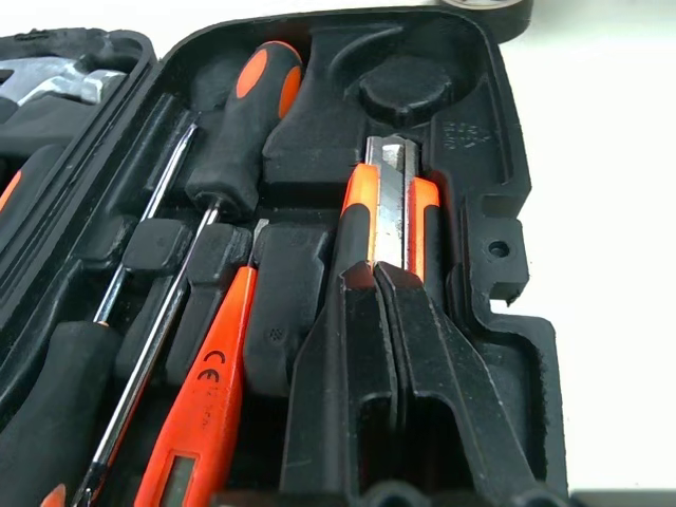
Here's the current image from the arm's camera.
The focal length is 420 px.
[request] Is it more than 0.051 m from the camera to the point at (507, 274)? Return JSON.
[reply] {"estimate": true}
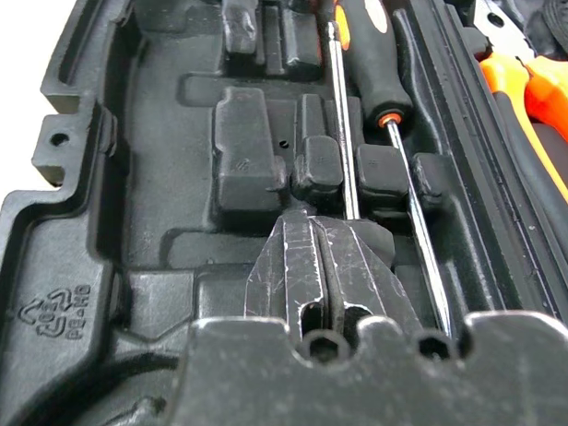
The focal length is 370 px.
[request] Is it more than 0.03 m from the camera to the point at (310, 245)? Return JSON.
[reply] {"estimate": true}
